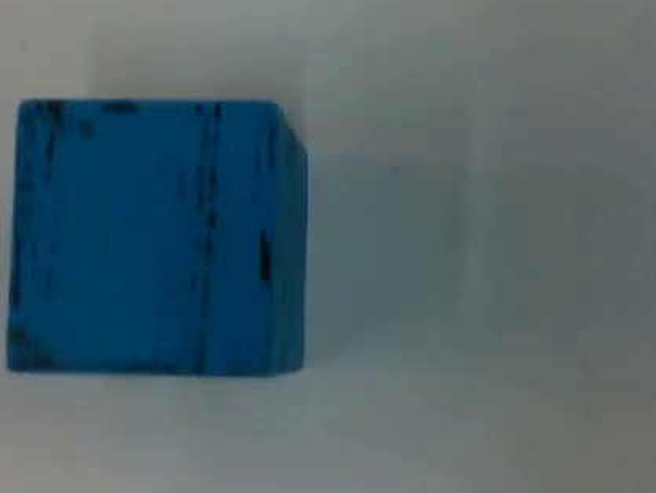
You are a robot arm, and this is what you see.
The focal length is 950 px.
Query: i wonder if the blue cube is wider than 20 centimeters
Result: No.
